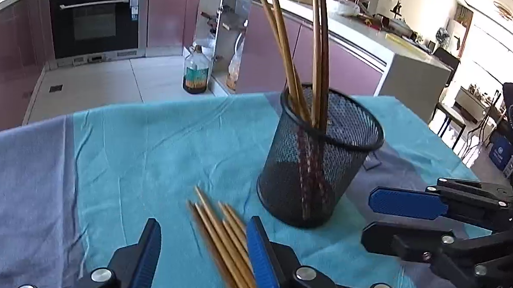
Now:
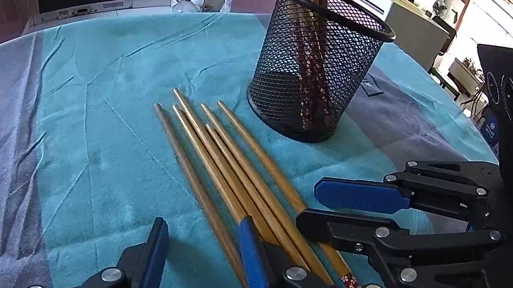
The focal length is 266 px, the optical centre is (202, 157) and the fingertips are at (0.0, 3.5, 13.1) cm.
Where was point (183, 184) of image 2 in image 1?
[205, 272]
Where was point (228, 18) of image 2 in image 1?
[240, 101]
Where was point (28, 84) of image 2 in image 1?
[65, 174]
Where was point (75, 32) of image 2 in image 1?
[102, 120]
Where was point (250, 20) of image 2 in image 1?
[260, 103]
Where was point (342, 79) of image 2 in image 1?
[338, 174]
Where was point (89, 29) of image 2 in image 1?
[115, 118]
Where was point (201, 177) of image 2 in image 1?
[219, 265]
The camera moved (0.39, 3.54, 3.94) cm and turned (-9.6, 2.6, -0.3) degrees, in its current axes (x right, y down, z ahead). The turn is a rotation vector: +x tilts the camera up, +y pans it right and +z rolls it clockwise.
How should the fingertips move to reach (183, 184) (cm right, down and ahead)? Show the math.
Same point in image 1: (205, 272)
Lens distortion: too large to triangulate
Estimated depth ≈ 13.9 cm
Right of the camera = (x - centre x) · depth / focal length = (183 - 202) · 13.9 / 266 = -1.0 cm
Down from the camera = (y - centre y) · depth / focal length = (184 - 157) · 13.9 / 266 = 1.4 cm
Offset = (right, down, depth) - fingertips = (-1.0, 1.4, 13.9) - (0.0, 3.5, 13.1) = (-1.0, -2.1, 0.8) cm
Between the fingers? maybe
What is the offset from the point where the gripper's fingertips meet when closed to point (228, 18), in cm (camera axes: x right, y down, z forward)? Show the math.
Same point in image 1: (240, 101)
Lens distortion: too large to triangulate
Estimated depth ≈ 27.1 cm
Right of the camera ≈ 3.0 cm
Down from the camera ≈ -15.9 cm
Offset = (right, down, depth) - fingertips = (3.0, -15.9, 27.1) - (0.0, 3.5, 13.1) = (3.0, -19.4, 14.0) cm
Between the fingers? no
